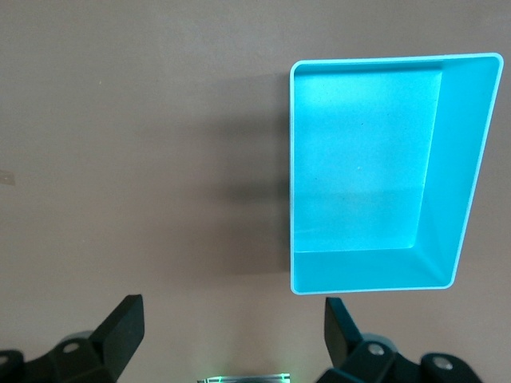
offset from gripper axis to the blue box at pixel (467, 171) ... 28.9 cm right and 5.9 cm up.
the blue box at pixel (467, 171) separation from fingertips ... 38.3 cm.
